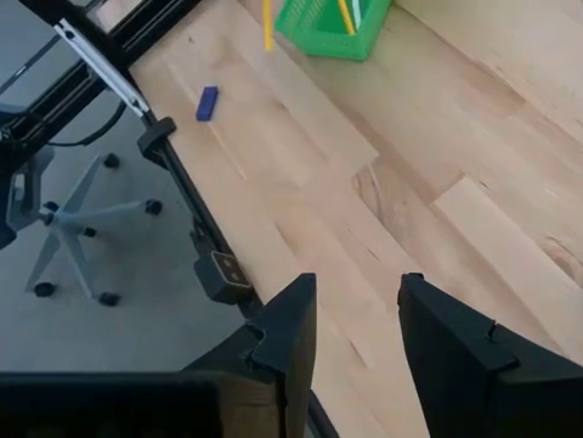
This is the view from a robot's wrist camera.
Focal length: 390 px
How far is pixel (x=544, y=217) to pixel (x=411, y=31)?
a) 39.4 cm b) 59.6 cm c) 26.1 cm
c
Of pixel (x=105, y=186) and pixel (x=334, y=256), which has the smaller depth?
a) pixel (x=105, y=186) b) pixel (x=334, y=256)
b
what is distance of pixel (x=411, y=31) to the camera
a) 44.7 cm b) 18.6 cm c) 69.4 cm d) 28.8 cm
a
Checking: how far is pixel (x=141, y=357) from my camera right now?
a) 148.2 cm b) 320.6 cm
a
I need to know which of pixel (x=107, y=370) and pixel (x=411, y=34) is farther from the camera.
a) pixel (x=411, y=34) b) pixel (x=107, y=370)
b
Checking: how far is pixel (x=544, y=217) from my camera right now?
a) 52.3 cm b) 32.8 cm
b
